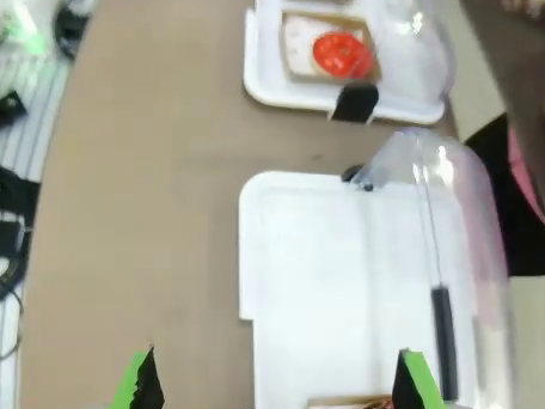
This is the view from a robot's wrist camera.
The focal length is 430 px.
spatial distance the spot at pixel (361, 115) to the spot at pixel (53, 116) (millimeters) ... 528
the spot at pixel (165, 86) observed depth (millimeters) ... 584
depth reading for the spot at pixel (381, 269) (millimeters) ... 522
farthest of the spot at pixel (483, 90) and the spot at pixel (361, 115) ... spot at pixel (483, 90)
